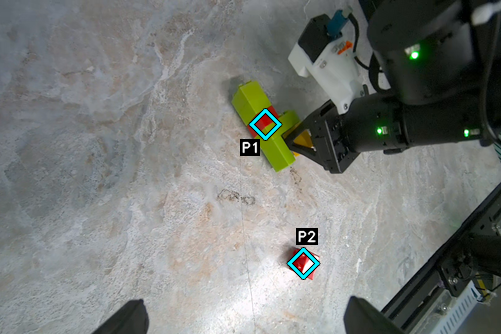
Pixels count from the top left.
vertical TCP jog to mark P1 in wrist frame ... up: 3.3 centimetres
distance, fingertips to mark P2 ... 21.1 centimetres
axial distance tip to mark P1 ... 23.0 centimetres
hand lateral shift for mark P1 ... right: 2.8 centimetres
